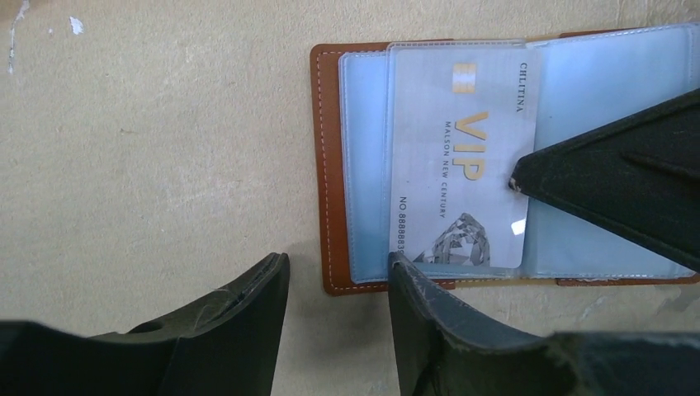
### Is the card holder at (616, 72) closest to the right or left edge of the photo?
right

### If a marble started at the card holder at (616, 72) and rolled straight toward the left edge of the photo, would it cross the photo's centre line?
yes

